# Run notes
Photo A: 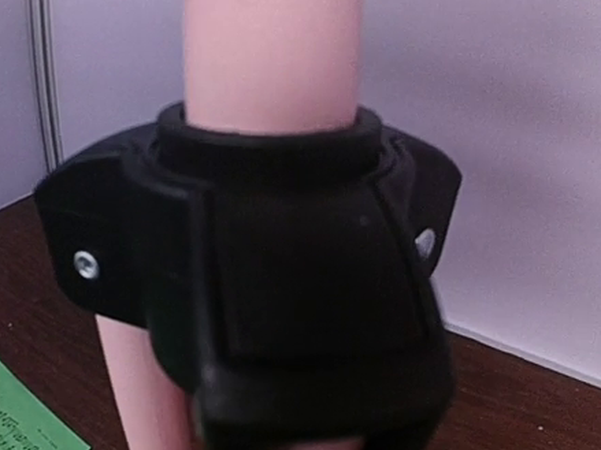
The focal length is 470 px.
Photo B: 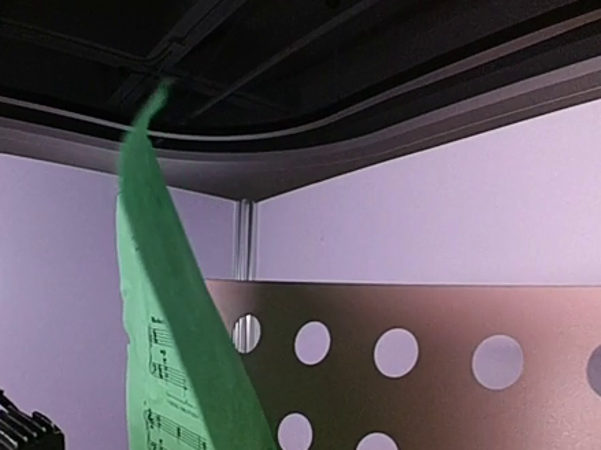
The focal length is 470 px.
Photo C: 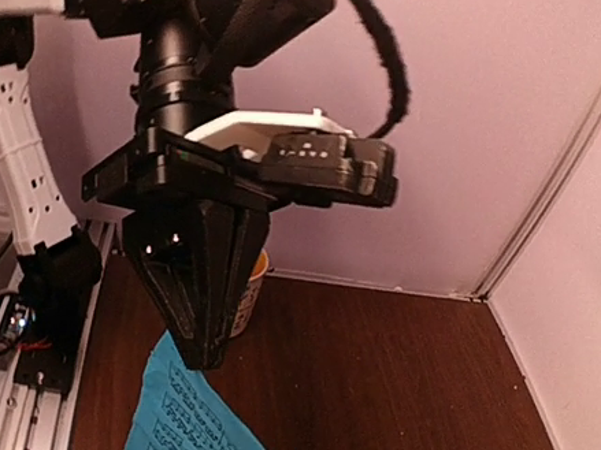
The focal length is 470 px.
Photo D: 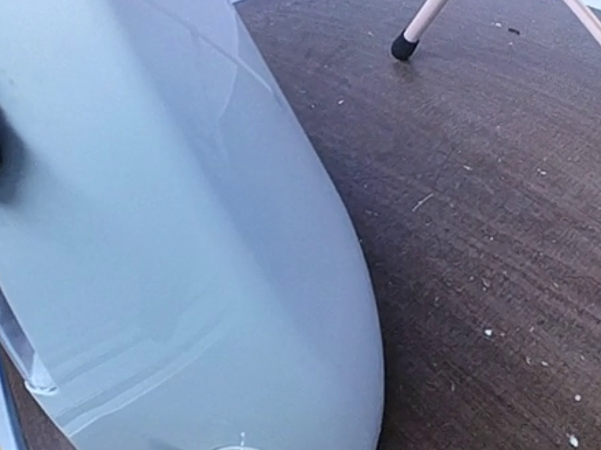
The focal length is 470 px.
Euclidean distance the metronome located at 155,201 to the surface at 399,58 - 36.5 cm
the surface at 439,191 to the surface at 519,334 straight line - 10.0 cm
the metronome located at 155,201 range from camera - 7.4 cm
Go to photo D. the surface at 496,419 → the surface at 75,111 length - 17.3 cm
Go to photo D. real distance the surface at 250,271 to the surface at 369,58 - 36.4 cm
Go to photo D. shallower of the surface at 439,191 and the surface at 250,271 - The surface at 250,271
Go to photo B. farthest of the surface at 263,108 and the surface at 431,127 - The surface at 263,108
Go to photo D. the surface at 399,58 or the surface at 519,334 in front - The surface at 519,334
